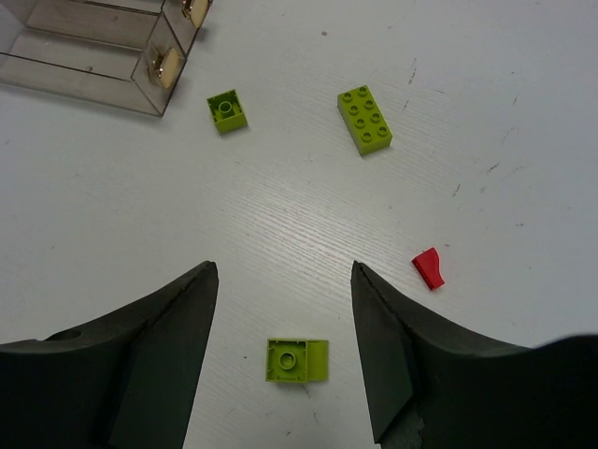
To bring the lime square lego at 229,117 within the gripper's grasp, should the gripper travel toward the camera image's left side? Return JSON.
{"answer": "yes"}
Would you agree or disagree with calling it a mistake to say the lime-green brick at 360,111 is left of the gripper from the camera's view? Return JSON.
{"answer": "agree"}
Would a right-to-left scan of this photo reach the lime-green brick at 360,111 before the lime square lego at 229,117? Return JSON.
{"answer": "yes"}
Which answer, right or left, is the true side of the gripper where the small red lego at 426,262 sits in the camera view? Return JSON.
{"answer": "right"}
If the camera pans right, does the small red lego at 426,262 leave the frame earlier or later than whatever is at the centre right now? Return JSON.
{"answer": "later"}
